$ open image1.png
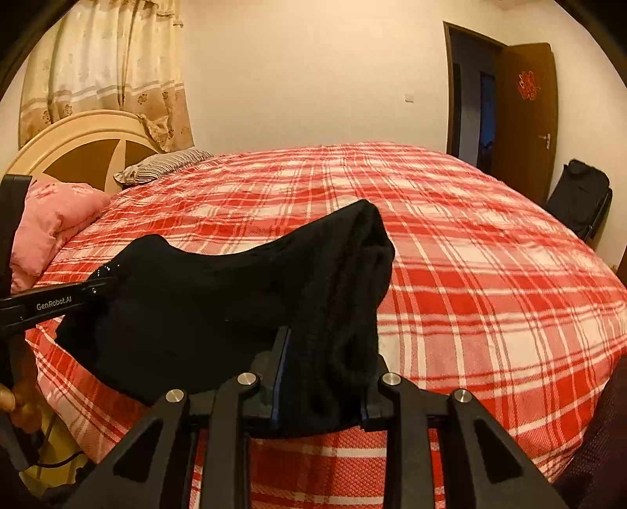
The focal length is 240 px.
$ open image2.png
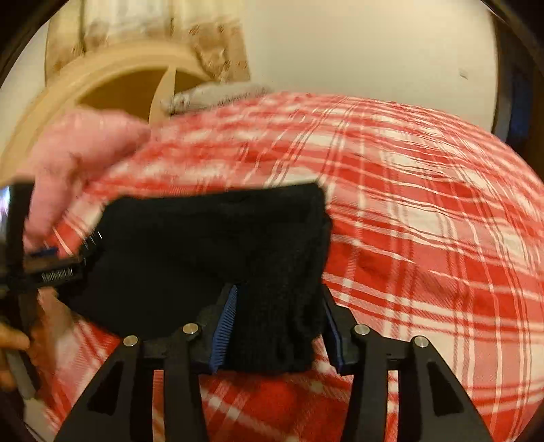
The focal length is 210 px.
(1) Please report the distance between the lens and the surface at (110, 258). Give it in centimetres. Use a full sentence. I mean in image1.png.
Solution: The distance between the lens and the surface at (110, 258) is 36.4 centimetres.
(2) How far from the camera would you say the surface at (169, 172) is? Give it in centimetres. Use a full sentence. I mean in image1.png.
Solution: The picture puts the surface at (169, 172) at a depth of 109.0 centimetres.
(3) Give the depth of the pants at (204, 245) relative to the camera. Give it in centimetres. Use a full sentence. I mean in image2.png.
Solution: From the lens, the pants at (204, 245) are about 15.3 centimetres away.
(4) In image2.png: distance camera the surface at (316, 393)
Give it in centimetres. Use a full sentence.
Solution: The distance between the lens and the surface at (316, 393) is 9.9 centimetres.
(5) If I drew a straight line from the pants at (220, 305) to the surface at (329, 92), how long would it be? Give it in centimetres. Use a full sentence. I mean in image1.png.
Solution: The distance from the pants at (220, 305) to the surface at (329, 92) is 234.1 centimetres.
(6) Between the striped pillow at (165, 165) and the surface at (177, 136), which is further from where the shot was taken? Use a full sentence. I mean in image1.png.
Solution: Comparing the striped pillow at (165, 165) and the surface at (177, 136), the more distant object is the surface at (177, 136).
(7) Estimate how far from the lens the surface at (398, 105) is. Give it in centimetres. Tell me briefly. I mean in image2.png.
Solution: The depth at the surface at (398, 105) is 81.4 centimetres.
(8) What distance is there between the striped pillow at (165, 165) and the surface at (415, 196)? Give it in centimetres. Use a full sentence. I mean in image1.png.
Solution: The 3D distance between the striped pillow at (165, 165) and the surface at (415, 196) comes to 131.1 centimetres.
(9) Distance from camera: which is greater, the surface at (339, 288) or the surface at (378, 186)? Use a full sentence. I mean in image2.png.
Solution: Between the surface at (339, 288) and the surface at (378, 186), the more distant from the lens is the surface at (378, 186).
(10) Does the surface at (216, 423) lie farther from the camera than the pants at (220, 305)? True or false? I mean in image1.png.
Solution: False.
